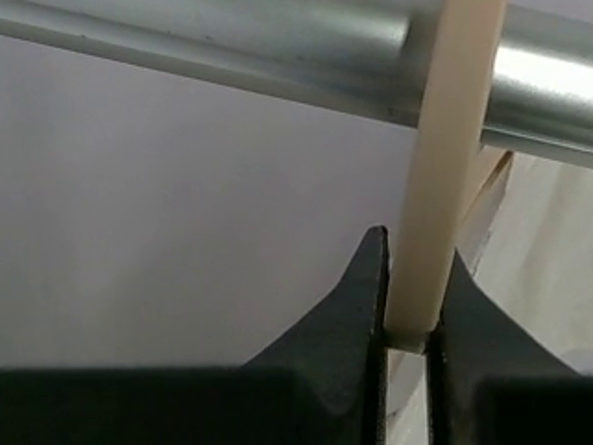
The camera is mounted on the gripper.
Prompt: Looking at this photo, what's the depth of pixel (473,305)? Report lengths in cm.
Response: 10.1

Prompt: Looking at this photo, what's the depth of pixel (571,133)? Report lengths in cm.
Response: 11.3

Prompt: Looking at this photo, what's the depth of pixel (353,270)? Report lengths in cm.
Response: 12.1

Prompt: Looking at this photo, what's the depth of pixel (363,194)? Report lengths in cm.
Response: 41.4

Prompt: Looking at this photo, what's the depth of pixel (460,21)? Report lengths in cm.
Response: 8.1

